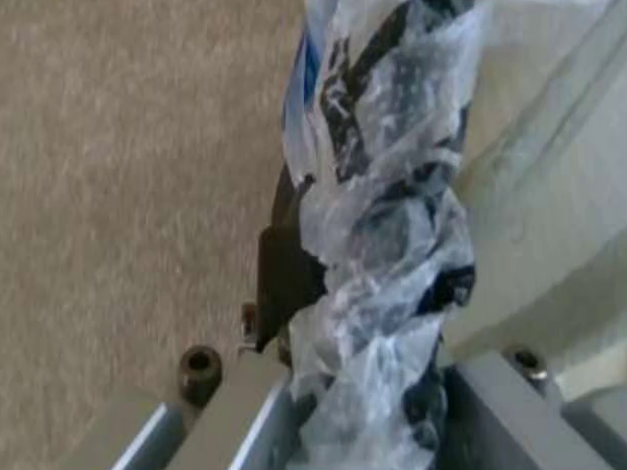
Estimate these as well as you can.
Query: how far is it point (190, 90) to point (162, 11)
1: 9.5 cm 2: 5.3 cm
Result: 2: 5.3 cm
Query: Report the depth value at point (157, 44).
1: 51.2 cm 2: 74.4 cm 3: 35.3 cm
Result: 3: 35.3 cm
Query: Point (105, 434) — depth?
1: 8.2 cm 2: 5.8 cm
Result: 1: 8.2 cm
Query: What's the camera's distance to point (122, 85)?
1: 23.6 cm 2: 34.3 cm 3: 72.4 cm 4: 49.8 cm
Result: 2: 34.3 cm
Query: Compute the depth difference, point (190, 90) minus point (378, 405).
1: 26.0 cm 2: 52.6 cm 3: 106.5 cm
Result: 1: 26.0 cm
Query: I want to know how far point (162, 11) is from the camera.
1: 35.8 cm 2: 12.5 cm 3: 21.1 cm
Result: 1: 35.8 cm
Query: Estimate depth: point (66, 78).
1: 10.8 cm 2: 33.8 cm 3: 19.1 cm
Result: 2: 33.8 cm
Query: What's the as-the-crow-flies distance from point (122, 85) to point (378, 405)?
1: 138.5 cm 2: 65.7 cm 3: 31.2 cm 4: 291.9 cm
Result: 3: 31.2 cm
